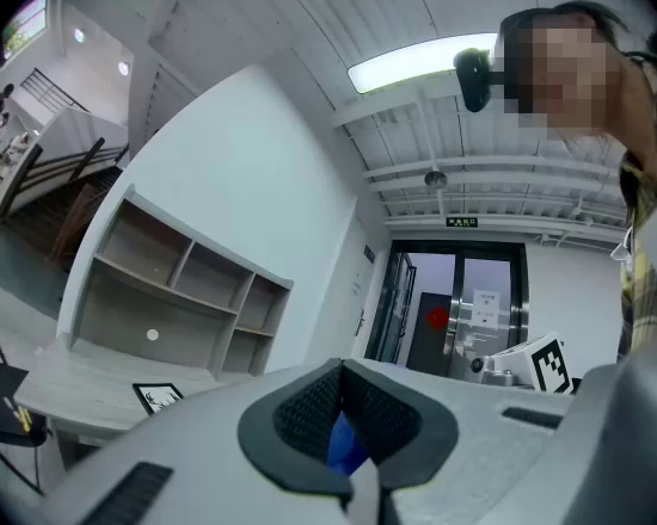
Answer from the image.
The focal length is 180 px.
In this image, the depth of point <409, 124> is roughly 1.36 meters.
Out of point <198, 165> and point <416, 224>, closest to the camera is point <198, 165>.
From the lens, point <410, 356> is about 2.27 meters away.
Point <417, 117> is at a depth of 1.26 meters.
